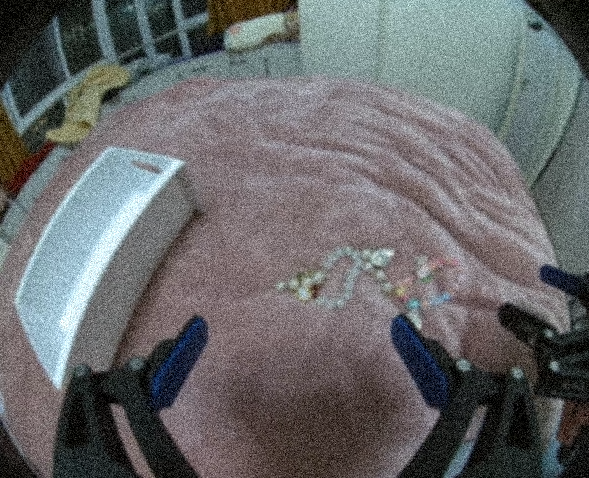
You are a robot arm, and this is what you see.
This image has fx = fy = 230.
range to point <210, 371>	0.190 m
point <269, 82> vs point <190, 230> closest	point <190, 230>
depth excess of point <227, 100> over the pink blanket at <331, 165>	0.163 m
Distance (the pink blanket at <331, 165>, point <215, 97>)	0.459 m
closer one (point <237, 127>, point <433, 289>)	point <433, 289>
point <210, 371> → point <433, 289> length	0.249 m
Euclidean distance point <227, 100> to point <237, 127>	0.179 m
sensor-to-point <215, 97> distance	0.499 m
